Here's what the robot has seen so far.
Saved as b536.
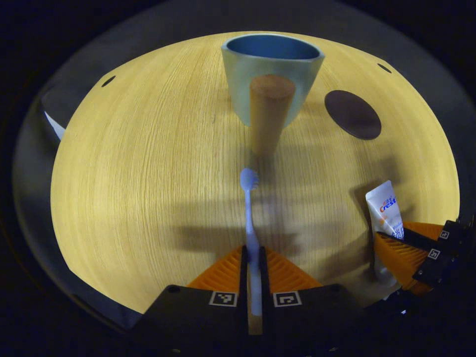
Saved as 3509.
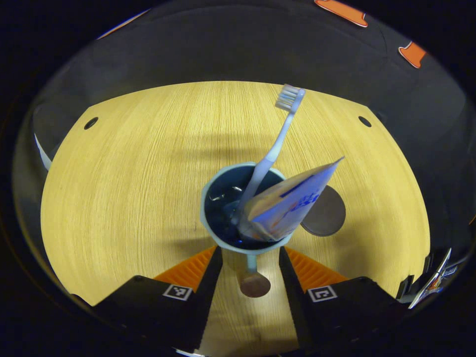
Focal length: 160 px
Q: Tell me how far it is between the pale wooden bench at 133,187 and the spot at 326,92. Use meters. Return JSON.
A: {"value_m": 0.59}
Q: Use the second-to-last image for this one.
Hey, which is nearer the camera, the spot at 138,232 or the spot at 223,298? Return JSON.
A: {"value": "spot at 223,298"}
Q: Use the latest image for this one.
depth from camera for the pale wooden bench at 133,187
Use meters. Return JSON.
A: {"value_m": 0.22}
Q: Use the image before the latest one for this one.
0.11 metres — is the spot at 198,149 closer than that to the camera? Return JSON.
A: {"value": false}
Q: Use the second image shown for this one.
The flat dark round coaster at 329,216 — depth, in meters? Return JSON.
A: {"value_m": 0.22}
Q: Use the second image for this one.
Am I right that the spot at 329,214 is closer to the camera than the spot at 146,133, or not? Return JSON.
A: {"value": true}
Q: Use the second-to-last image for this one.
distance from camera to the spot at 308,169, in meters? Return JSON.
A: {"value_m": 0.18}
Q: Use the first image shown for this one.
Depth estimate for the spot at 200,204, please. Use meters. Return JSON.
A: {"value_m": 0.18}
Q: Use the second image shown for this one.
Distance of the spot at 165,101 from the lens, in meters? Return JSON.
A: {"value_m": 0.32}
